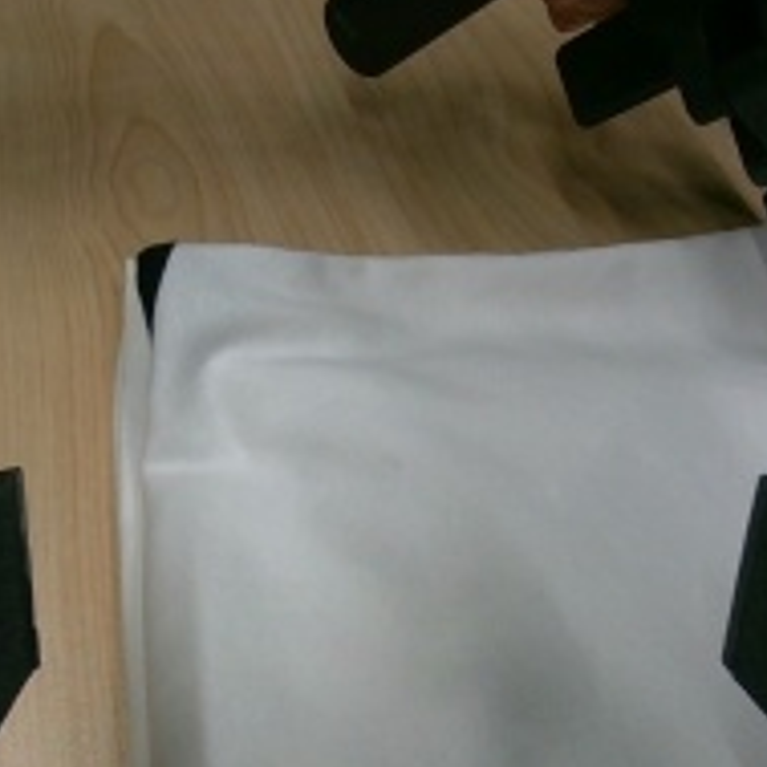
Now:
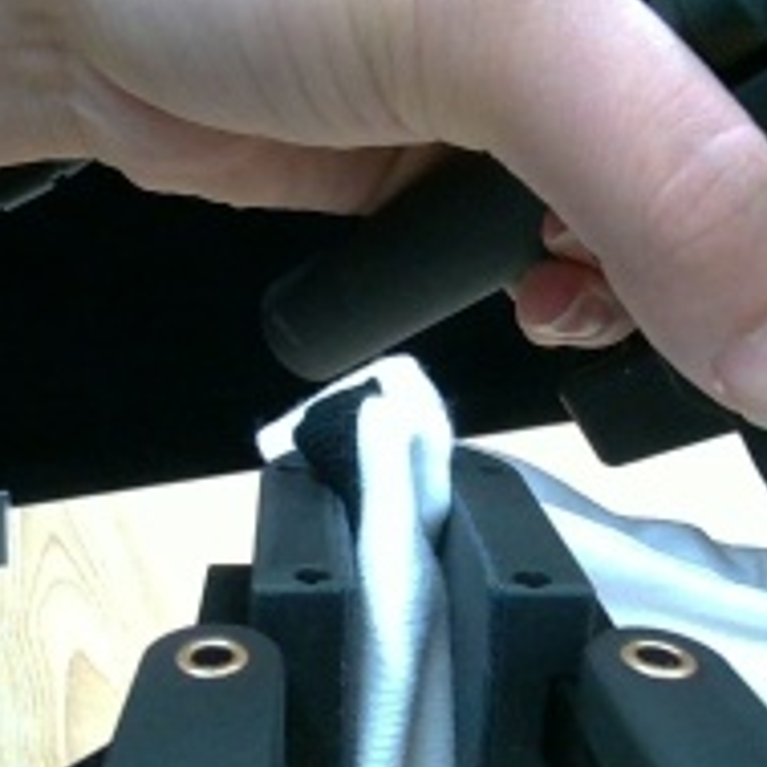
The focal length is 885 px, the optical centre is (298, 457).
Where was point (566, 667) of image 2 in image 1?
on the gripper
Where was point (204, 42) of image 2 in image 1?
out of view
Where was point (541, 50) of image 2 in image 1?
out of view
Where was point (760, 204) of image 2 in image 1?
out of view
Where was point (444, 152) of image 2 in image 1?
out of view
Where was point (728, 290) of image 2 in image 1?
out of view
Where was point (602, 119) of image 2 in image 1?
out of view
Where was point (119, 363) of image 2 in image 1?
out of view
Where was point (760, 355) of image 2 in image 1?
out of view
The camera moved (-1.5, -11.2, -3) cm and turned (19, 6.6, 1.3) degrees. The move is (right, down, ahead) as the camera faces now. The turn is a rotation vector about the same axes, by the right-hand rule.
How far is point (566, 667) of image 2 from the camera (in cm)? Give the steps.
Match in image 1: it moves with the camera, so can't triangulate
Depth ≈ 7.5 cm
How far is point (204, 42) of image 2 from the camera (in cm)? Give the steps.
Match in image 1: out of view, so can't triangulate
Depth ≈ 10.5 cm
